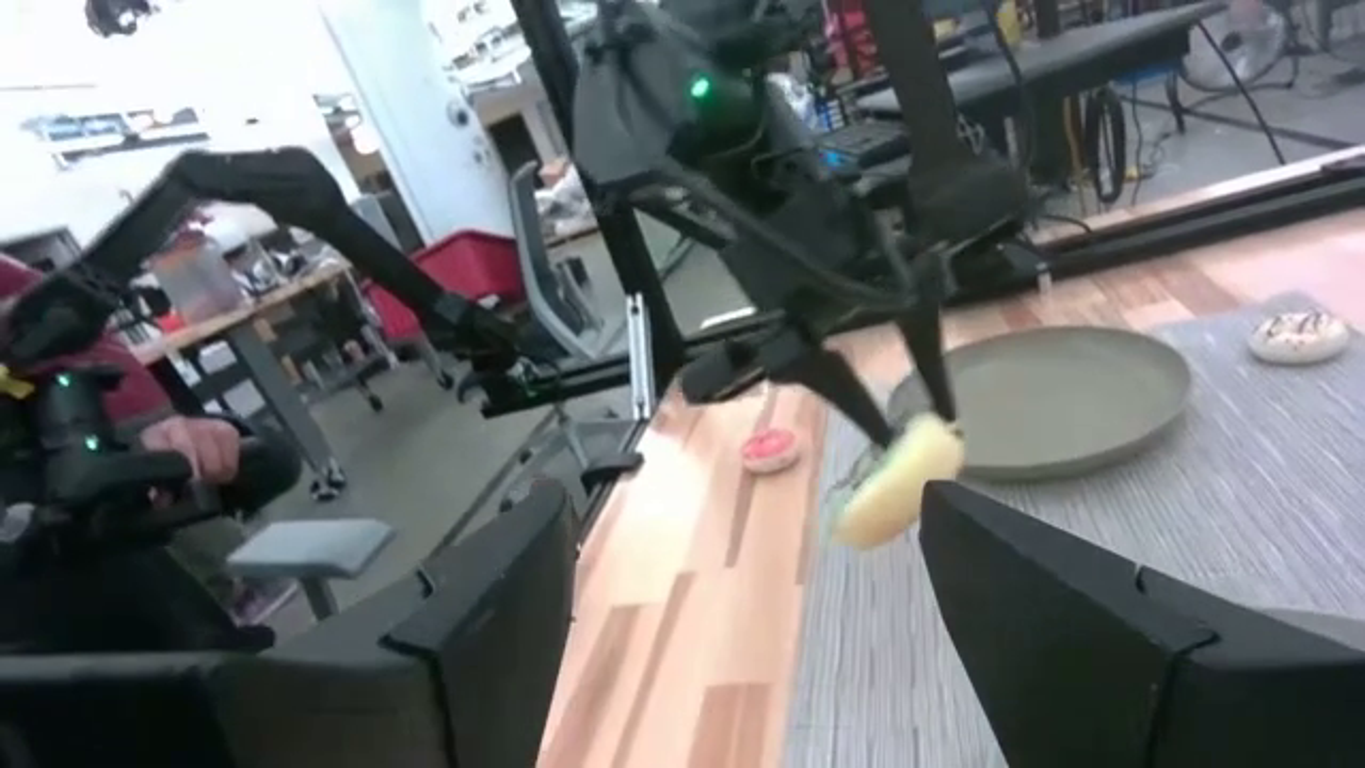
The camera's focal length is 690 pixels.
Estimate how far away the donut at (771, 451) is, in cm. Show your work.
Real span ≈ 4.6 cm
Edge pixels: (743, 452), (798, 452)
Apparent span = 798 - 743 = 55 px
Distance from the camera = focal length × real span / apparent span = 690 × 4.6 / 55 = 57.7 cm
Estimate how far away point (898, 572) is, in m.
0.41
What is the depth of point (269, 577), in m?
0.92
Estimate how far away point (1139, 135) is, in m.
3.53
